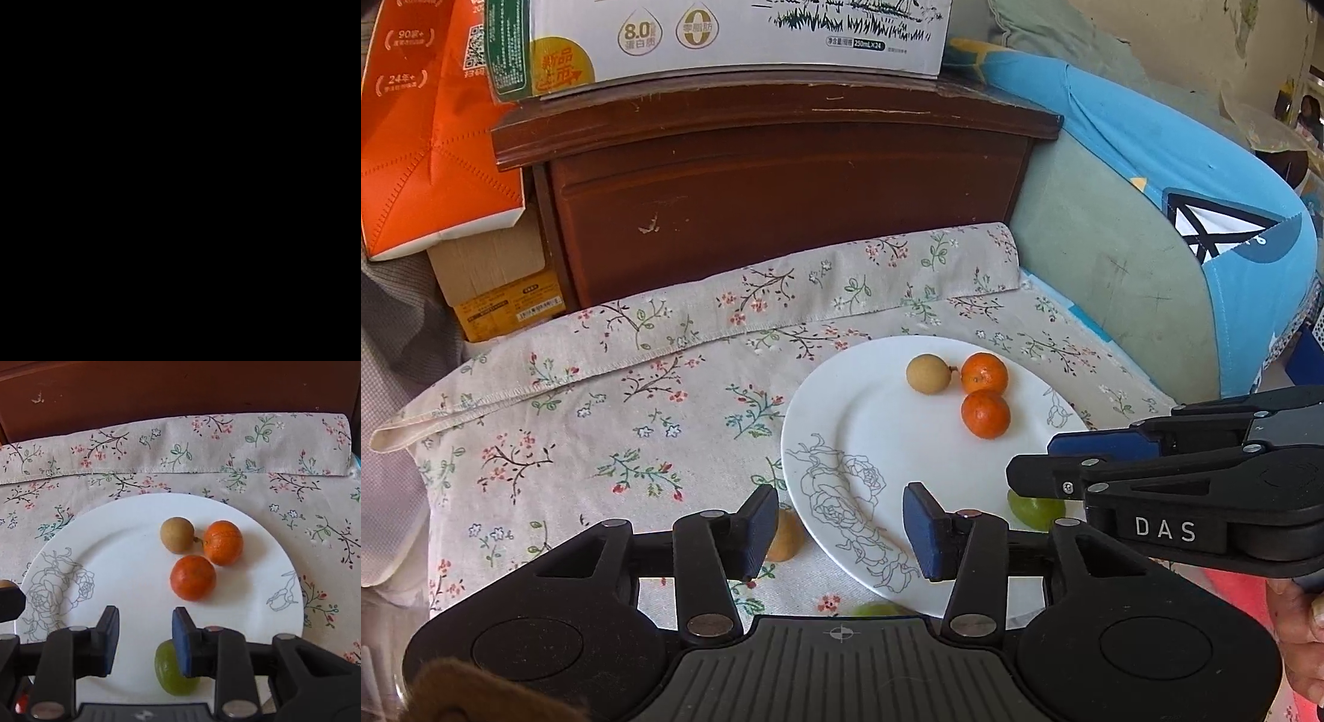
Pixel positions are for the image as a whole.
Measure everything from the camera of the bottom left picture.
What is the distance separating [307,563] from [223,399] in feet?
0.63

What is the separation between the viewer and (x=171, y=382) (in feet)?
1.02

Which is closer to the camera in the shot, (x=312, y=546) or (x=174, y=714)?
(x=174, y=714)

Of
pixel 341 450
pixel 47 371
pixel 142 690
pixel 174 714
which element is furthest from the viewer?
pixel 341 450

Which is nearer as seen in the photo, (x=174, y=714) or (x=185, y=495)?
(x=174, y=714)

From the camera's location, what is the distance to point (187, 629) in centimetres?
11.0

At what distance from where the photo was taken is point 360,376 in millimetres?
302

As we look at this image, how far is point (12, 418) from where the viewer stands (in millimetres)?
328

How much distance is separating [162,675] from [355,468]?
0.30m

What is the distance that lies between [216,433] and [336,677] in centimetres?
29.4

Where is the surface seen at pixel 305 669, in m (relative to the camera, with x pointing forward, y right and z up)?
(0.072, 0.031, -0.031)

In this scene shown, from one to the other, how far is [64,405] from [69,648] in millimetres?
314

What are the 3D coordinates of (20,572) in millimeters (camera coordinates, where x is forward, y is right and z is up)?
(256, -137, -28)

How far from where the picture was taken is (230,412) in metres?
0.34

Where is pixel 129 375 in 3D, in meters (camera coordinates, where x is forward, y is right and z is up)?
(0.302, -0.048, 0.170)

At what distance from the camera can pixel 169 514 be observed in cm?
28.1

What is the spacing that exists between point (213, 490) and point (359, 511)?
0.15 meters

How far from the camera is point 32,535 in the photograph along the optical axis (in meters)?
0.28

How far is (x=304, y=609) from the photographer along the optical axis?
231mm

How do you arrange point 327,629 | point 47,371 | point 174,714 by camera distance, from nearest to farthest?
point 174,714, point 327,629, point 47,371

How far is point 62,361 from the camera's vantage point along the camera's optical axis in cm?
28.1

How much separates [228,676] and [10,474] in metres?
0.35

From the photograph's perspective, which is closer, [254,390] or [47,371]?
[47,371]
